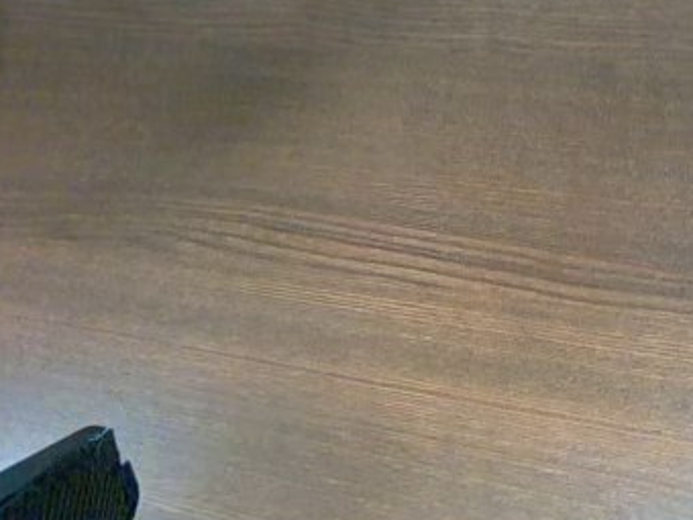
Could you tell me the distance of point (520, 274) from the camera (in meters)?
0.417

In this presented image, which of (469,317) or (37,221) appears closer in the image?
(469,317)

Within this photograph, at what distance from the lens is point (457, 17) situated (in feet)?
1.539

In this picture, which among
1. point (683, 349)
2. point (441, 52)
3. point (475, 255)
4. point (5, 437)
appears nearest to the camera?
point (683, 349)

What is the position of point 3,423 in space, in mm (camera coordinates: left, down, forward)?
(240, 114, 508)

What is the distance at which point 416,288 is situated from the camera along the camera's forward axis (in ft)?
1.430

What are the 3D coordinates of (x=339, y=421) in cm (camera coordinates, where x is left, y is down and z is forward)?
(0.3, 10.2, 43.3)

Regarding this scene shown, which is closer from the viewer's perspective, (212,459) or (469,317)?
(469,317)

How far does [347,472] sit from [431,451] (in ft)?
0.179

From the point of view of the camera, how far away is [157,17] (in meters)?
0.550

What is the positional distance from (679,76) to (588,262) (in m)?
0.142

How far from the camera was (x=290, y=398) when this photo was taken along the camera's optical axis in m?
0.446

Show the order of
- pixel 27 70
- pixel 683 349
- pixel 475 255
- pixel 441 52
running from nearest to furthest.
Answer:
pixel 683 349, pixel 475 255, pixel 441 52, pixel 27 70

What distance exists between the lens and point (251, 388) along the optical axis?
1.496 feet

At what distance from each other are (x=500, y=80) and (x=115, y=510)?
40.8 centimetres

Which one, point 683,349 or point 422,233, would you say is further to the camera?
point 422,233

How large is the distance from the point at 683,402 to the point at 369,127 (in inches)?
10.76

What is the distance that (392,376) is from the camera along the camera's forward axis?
429 millimetres

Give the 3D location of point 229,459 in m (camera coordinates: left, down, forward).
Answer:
(0.074, 0.129, 0.450)

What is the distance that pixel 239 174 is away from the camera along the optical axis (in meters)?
0.495

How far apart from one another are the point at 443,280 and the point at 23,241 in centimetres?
32.8

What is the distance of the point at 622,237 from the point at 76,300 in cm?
38.8

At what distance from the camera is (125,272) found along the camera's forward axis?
505mm
